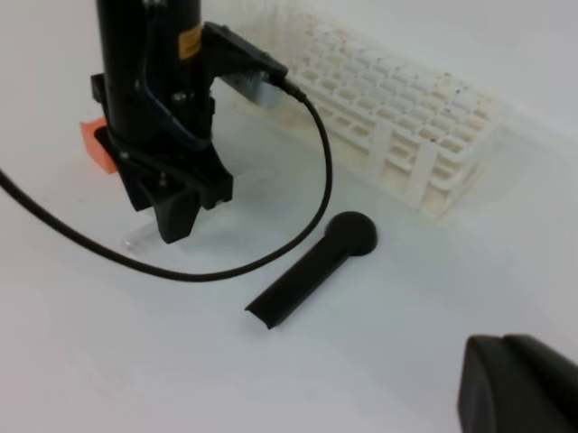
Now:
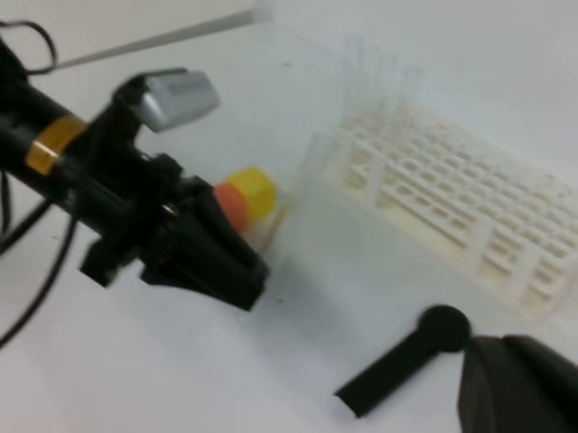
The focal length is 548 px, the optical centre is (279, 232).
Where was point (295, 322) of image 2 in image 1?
[204, 244]
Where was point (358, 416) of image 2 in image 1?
[270, 326]
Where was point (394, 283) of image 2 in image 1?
[302, 196]
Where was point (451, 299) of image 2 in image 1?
[356, 206]
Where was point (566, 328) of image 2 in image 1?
[467, 223]
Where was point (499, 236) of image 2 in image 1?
[399, 139]
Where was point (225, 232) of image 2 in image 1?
moved
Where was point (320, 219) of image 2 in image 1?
[225, 139]
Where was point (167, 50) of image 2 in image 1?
out of view
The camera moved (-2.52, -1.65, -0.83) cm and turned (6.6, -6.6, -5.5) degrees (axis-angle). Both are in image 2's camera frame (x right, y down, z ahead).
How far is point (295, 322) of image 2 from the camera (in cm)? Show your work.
Same point in image 1: (204, 244)
Lens distortion: small
Corrected for the turn = (204, 244) rotated by (-6.6, 6.6, 5.5) degrees = (263, 303)
Shift in x = 263 - 295 = -32 px
Pixels from centre = 263 - 279 = -16 px
Depth = (focal length × move right - pixels from centre × move ahead) / shift = (548 × (-2.52) - (-16) × (-0.83)) / (-32) = (-1380.96 - 13.28) / (-32) = -1394.24 / (-32) = 43.6 cm
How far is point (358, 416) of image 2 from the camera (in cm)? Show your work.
Same point in image 1: (270, 326)
Lens distortion: small
Corrected for the turn = (270, 326) rotated by (-6.6, 6.6, 5.5) degrees = (322, 395)
Shift in x = 322 - 358 = -36 px
Pixels from centre = 322 - 279 = 43 px
Depth = (focal length × move right - pixels from centre × move ahead) / shift = (548 × (-2.52) - 43 × (-0.83)) / (-36) = (-1380.96 - (-35.69)) / (-36) = -1345.27 / (-36) = 37.4 cm
